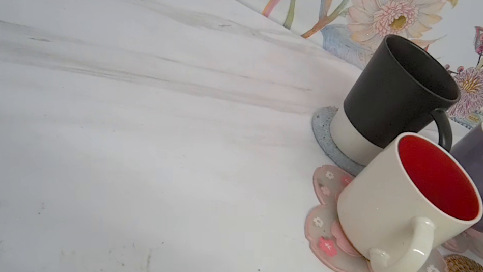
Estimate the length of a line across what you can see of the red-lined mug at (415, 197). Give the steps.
Real size ≈ 11.2 cm
Opposite edges: (356, 247), (457, 162)
Apparent size = √((457 - 356)² + (247 - 162)²) = 132 px
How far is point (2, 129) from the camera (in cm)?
23.7
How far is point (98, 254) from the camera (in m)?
0.215
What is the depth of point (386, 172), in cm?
26.8
